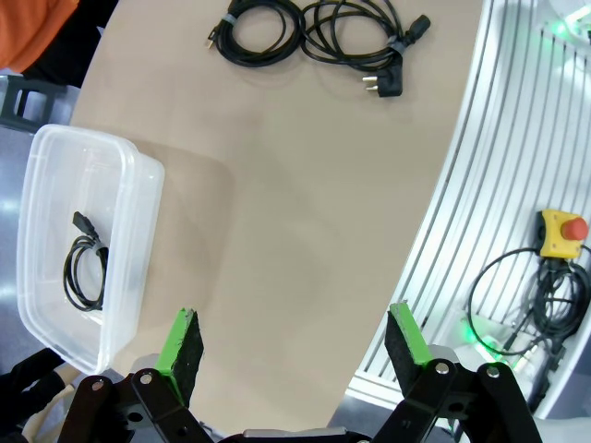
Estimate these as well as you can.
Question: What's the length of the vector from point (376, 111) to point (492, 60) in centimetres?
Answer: The distance is about 31.7 centimetres.

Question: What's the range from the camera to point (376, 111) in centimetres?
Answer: That's 39.8 centimetres.

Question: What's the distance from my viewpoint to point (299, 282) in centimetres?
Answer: 43.5 centimetres from the camera.

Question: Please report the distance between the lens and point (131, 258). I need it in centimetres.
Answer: Looks like 40.3 centimetres.

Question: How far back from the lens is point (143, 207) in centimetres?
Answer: Estimated at 40.7 centimetres.

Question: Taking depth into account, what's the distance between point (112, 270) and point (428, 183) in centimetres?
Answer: It's about 40.0 centimetres.

